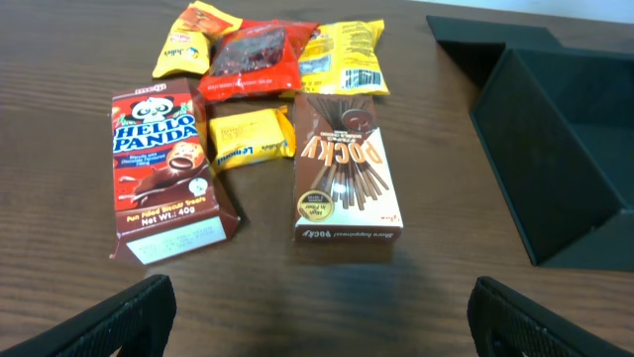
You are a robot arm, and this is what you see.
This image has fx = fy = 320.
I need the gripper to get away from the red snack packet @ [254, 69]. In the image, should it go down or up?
down

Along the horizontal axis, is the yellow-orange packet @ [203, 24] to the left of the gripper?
yes

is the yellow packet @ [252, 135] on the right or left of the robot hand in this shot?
left

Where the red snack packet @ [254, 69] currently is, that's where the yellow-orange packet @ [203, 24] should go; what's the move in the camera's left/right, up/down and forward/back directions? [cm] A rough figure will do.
7 to the right, 7 down, 6 back

